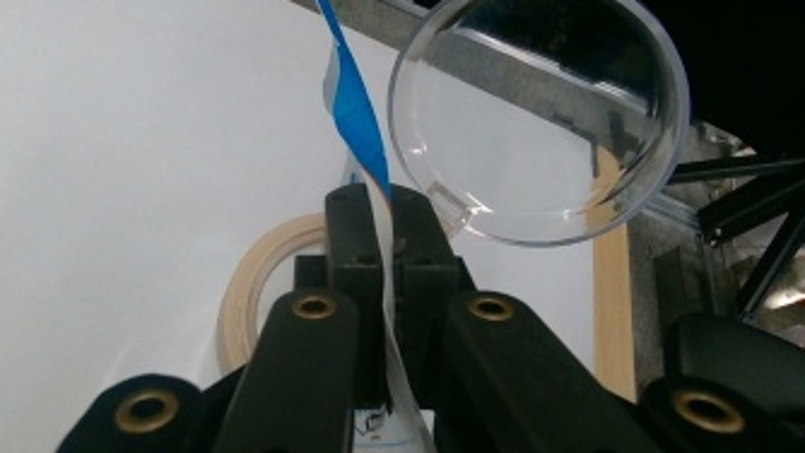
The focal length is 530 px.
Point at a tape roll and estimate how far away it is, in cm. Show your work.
Pixel: (297, 234)
Edges: (216, 354), (303, 215)
Apparent size = sqrt((303 - 216)^2 + (354 - 215)^2) = 164 px
True size: about 5.2 cm
Depth = focal length * true size / apparent size = 530 * 5.2 / 164 = 16.8 cm
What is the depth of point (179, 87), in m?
0.298
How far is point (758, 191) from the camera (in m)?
1.353
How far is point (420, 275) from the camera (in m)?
0.093
